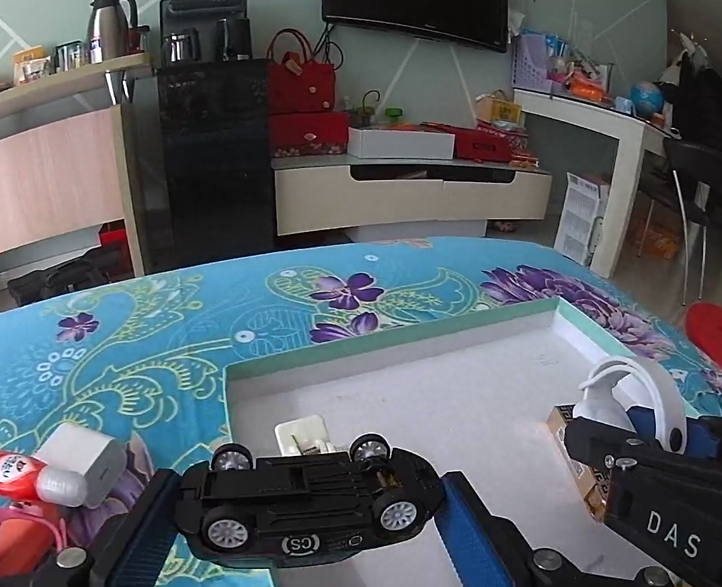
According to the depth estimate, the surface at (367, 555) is 16.3 cm from the camera.
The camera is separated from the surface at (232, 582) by 14.5 cm.
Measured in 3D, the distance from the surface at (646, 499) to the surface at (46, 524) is 23.5 cm.
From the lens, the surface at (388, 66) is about 160.3 cm away.
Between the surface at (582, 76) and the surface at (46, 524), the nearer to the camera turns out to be the surface at (46, 524).
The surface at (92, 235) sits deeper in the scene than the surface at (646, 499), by 121.1 cm.
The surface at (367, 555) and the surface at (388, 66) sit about 182.3 cm from each other.
